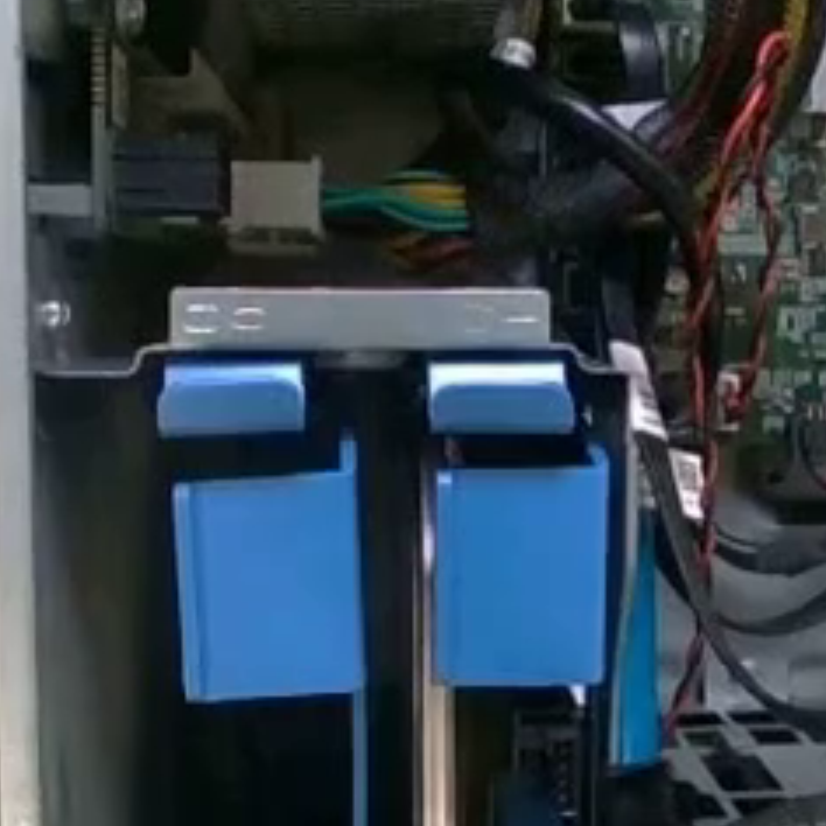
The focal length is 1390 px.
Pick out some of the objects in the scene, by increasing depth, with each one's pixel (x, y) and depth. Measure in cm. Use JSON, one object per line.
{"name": "blue plastic drive caddy", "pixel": [267, 568], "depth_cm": 16.2}
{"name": "blue plastic drive caddy", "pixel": [523, 558], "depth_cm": 16.4}
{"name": "multicolored wire bundle", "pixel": [421, 201], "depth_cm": 23.4}

